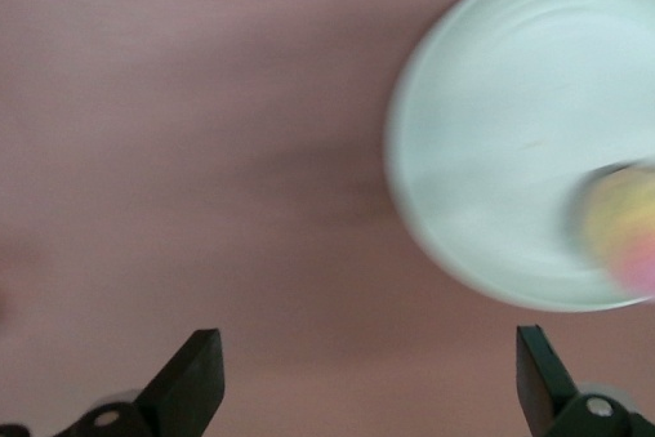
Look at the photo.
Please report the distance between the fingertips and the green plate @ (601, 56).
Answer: 0.209 m
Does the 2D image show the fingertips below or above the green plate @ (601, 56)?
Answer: below
